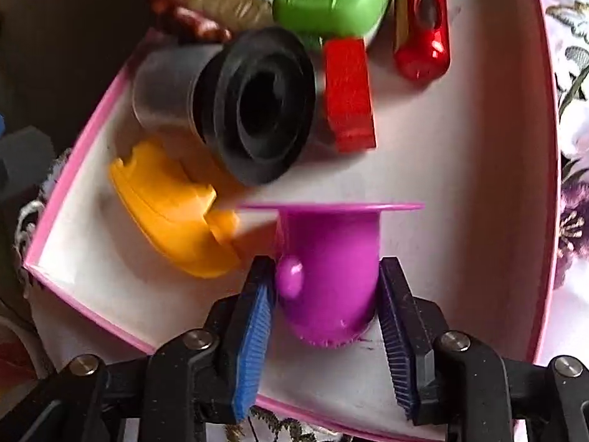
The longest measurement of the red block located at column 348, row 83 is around 4 centimeters.
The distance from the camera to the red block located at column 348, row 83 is 13 centimeters.
